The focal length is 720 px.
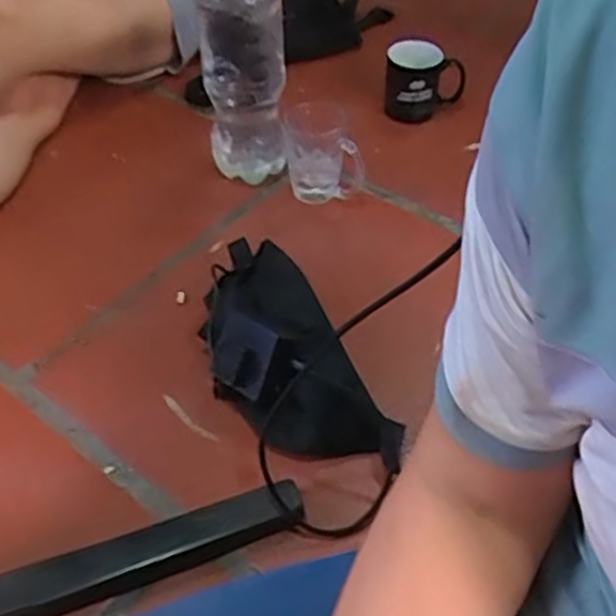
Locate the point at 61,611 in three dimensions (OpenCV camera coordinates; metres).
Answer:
(-0.203, 0.250, 0.594)

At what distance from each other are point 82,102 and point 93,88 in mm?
32

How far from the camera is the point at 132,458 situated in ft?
2.305

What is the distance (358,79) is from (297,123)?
0.968 ft

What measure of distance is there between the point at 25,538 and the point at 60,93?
64.4 cm

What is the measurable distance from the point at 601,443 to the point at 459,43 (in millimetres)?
1310

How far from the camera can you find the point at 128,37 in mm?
1057

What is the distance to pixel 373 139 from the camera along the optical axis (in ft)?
3.438

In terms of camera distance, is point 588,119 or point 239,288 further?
point 239,288

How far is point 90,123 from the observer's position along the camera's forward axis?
1030 millimetres

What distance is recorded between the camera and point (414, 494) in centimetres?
36.6

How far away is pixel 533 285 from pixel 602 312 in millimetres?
28

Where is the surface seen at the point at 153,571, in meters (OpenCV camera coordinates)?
(-0.132, 0.226, 0.618)

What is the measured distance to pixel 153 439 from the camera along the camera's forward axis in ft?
2.368

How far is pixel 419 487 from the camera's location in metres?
0.367

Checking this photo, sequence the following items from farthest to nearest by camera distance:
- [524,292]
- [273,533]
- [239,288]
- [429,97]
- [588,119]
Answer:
[429,97] > [239,288] > [273,533] > [524,292] > [588,119]

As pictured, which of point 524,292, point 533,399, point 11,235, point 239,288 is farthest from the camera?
point 11,235

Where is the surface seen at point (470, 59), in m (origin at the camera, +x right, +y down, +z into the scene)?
(0.326, -0.501, 1.446)

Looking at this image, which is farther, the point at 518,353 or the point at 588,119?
the point at 518,353

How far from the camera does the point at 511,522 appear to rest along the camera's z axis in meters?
0.362

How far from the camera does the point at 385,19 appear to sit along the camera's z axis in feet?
4.268

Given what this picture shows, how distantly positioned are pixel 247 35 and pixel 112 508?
0.549 metres

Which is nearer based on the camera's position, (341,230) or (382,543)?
(382,543)
